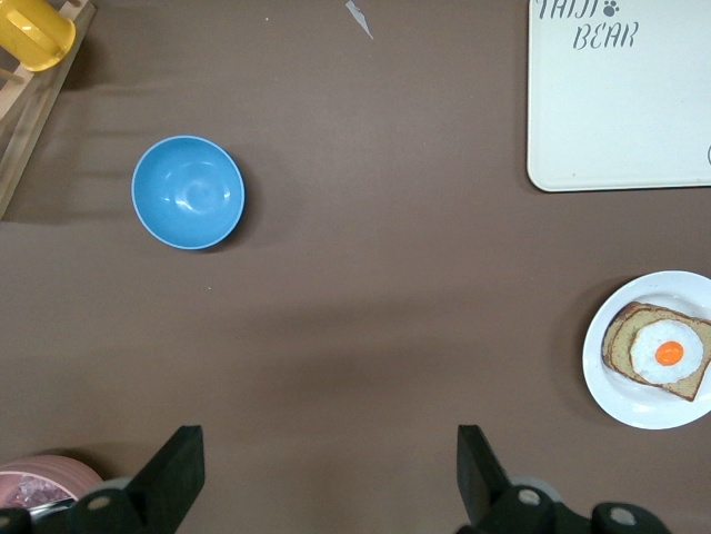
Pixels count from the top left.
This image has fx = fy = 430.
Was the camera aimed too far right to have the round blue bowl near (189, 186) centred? Yes
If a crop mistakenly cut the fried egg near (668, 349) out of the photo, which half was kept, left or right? Left
